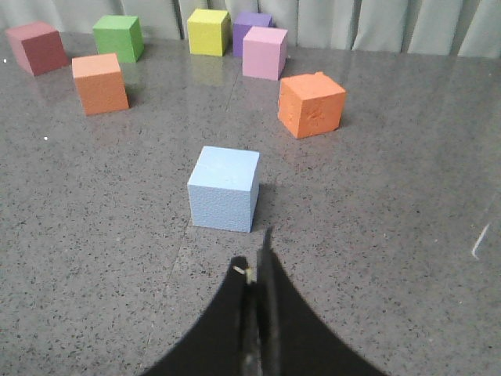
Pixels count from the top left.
**Question:** What lateral offset separates the block at 223,183 from the gripper's fingertips? Reply in plain English.
**Answer:** Centering the tool tip on the block at 223,183 calls for a sideways translation of 28 millimetres to the left.

**Question:** How far past the fingertips, in the pointing direction, is the block at 223,183? Reply in plain English.
**Answer:** In the gripper's forward direction, the gap from the tips to the block at 223,183 measures 233 millimetres.

